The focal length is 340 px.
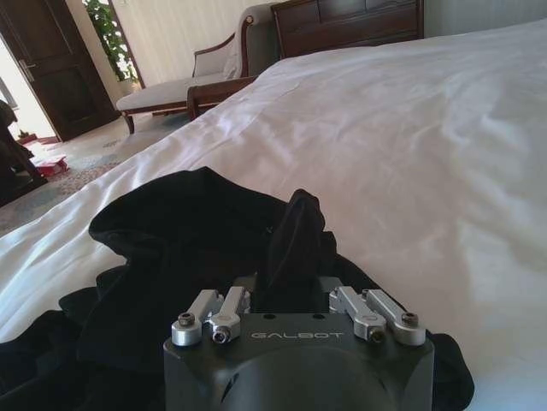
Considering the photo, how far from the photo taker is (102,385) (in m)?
0.219

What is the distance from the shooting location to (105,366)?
0.230 m

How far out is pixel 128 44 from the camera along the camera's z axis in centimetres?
402.0

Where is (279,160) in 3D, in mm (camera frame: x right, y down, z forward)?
(16, -76, 541)

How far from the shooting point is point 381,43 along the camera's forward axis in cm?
256.7

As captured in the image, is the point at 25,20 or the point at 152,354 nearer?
the point at 152,354

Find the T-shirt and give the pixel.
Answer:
(291, 235)

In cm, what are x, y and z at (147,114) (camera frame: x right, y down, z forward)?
(-168.5, -129.4, 461.8)

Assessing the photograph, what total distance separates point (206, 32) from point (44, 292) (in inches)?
149.95

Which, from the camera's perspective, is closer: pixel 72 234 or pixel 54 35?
pixel 72 234

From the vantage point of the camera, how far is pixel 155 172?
63.2 cm

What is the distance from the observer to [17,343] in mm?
253

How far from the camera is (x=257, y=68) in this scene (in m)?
2.968

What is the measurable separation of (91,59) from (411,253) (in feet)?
17.290

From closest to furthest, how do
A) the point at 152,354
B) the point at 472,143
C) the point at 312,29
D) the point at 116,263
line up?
the point at 152,354 < the point at 116,263 < the point at 472,143 < the point at 312,29

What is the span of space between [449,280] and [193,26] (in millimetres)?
4008

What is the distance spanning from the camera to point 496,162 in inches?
15.59

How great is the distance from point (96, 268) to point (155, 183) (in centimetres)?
13.2
